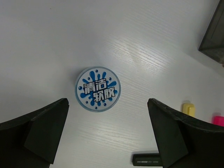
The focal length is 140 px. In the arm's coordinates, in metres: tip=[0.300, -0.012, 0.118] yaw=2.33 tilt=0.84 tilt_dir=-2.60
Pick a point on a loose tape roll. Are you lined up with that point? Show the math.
Loose tape roll: at (98, 89)
Going straight down, the gripper lands at: (101, 95)
Gap right in the image ≈ -0.006 m
Gap up in the image ≈ 0.008 m
Image right, in the arm's axes = (cos(yaw), sin(yaw)) = (cos(2.33), sin(2.33)) = (-0.688, 0.725)
Image up, in the arm's axes = (-sin(yaw), cos(yaw)) = (-0.725, -0.688)
Move = gap right * image right + gap up * image up = -0.006 * (-0.688, 0.725) + 0.008 * (-0.725, -0.688) = (-0.002, -0.010) m
Goal = tip + move = (0.300, -0.012) + (-0.002, -0.010) = (0.298, -0.022) m
Distance to move = sqrt((-0.002)^2 + (-0.010)^2) = 0.010 m
Lined up (within 0.02 m)? 0.010 < 0.02, so yes
